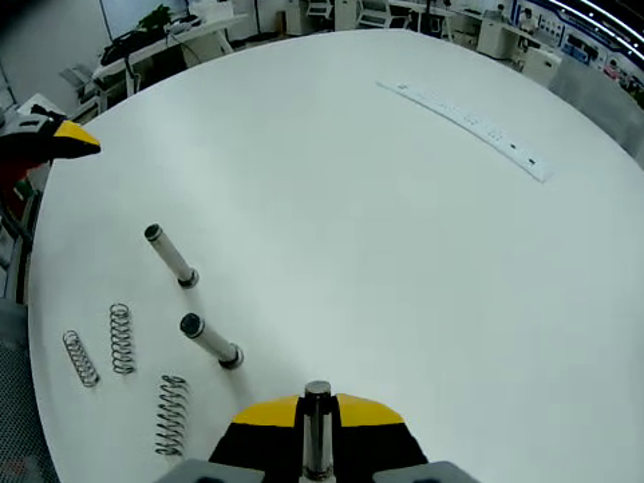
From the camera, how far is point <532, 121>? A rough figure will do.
15 inches
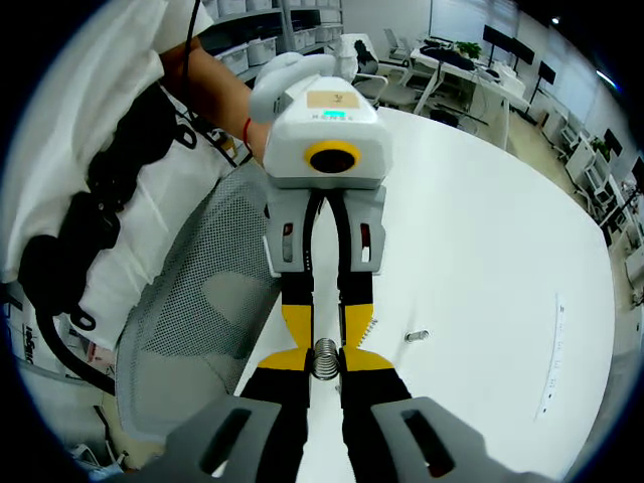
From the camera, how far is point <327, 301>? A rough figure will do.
12 inches
